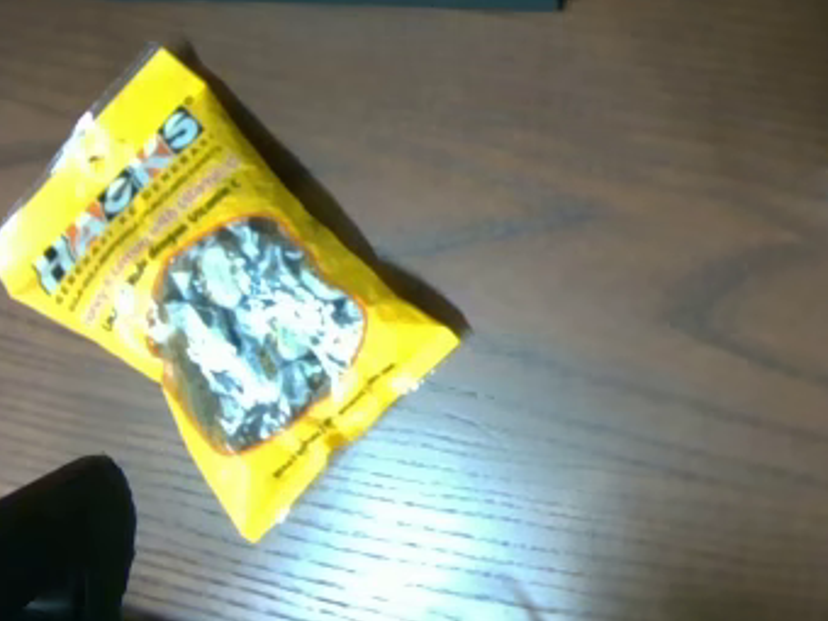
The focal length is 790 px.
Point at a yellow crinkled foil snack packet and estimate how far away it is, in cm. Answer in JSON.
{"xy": [159, 247], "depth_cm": 29.5}
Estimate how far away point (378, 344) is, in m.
0.298
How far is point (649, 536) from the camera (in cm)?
30.6
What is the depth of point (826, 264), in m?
0.300
